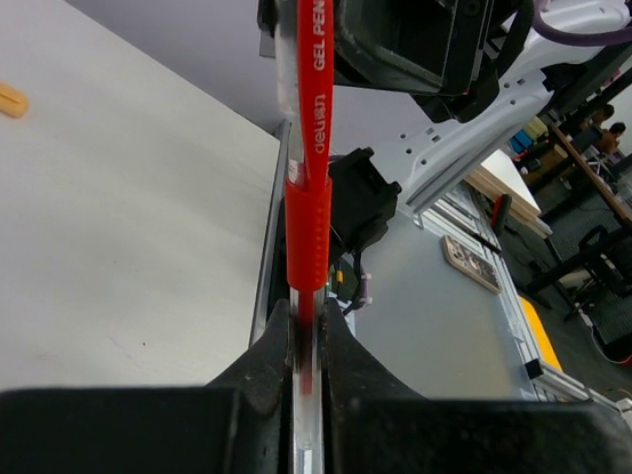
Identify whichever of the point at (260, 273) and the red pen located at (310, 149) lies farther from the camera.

The point at (260, 273).

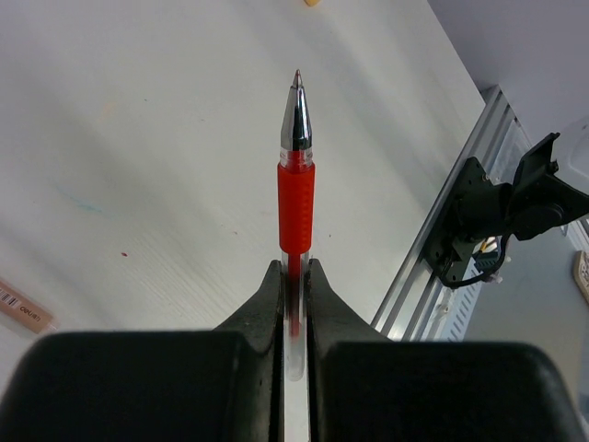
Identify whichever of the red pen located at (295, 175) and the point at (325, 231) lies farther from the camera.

The point at (325, 231).

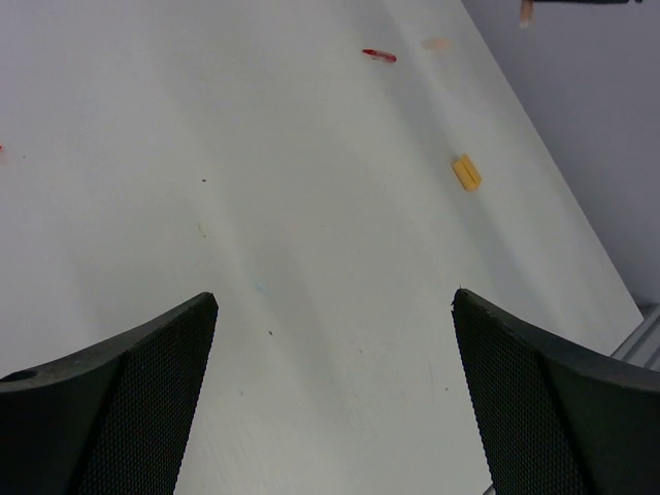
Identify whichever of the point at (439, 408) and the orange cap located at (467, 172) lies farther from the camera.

The orange cap located at (467, 172).

